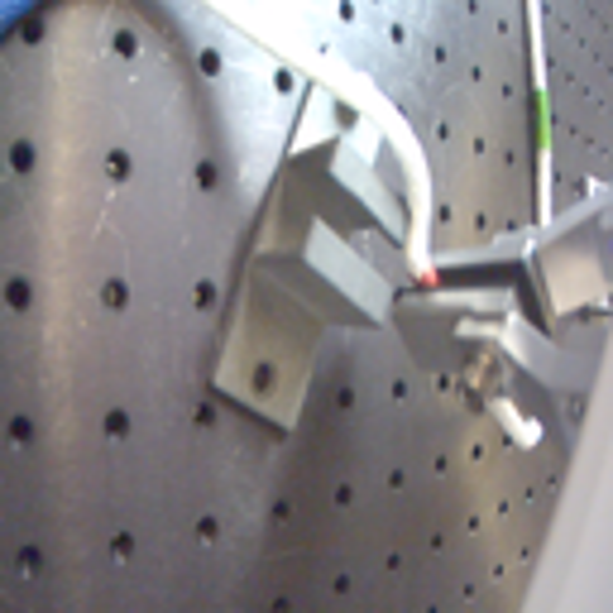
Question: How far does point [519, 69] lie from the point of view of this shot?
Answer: 222 millimeters

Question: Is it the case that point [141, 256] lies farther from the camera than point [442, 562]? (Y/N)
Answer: N

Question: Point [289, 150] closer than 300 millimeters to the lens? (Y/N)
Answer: Y

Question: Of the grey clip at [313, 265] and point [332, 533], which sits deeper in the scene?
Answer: point [332, 533]

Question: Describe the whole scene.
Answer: A metal surface with rows of round holes fills the background, and a grey bracket with two raised tabs is fixed to it. A white cable curves down to a grey metal holder on the right, and another white cable with a green band comes down from the top. The image is somewhat blurry, with a bit of blue in the upper left corner and a pale grey surface at the lower right.

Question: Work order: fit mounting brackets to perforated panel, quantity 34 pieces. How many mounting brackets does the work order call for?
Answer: 34 pieces

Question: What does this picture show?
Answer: It shows a metal board full of evenly spaced holes, with grey brackets mounted on it and white cables running across.

